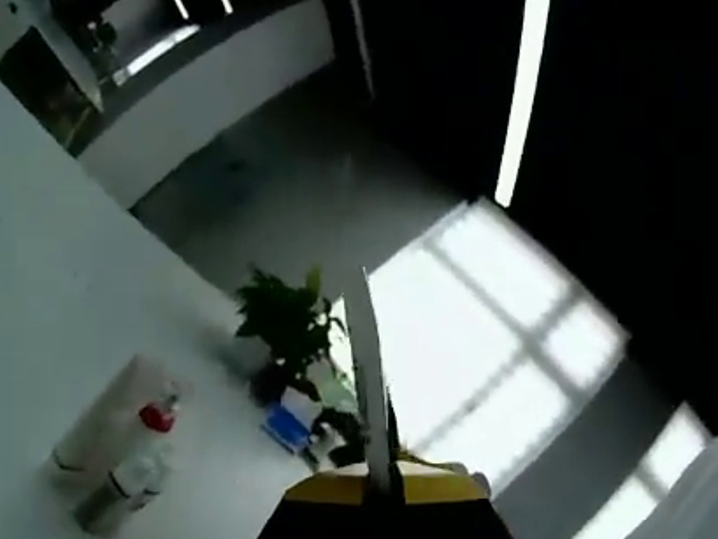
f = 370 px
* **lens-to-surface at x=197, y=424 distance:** 0.59 m
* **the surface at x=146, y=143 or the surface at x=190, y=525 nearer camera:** the surface at x=190, y=525
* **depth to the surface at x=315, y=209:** 2.97 m
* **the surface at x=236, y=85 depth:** 2.50 m
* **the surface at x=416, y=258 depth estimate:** 2.77 m
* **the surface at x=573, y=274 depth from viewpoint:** 2.52 m
